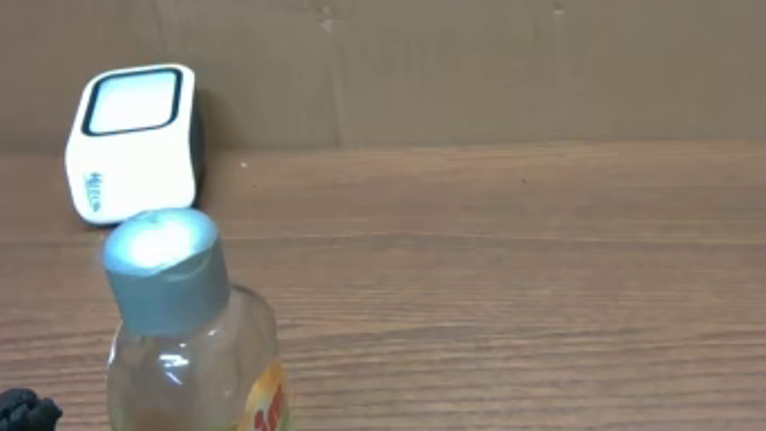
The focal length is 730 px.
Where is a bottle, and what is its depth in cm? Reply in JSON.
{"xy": [199, 412], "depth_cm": 20.2}
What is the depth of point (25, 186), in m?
0.633
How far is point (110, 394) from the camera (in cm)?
20.8
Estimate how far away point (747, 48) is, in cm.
58.0
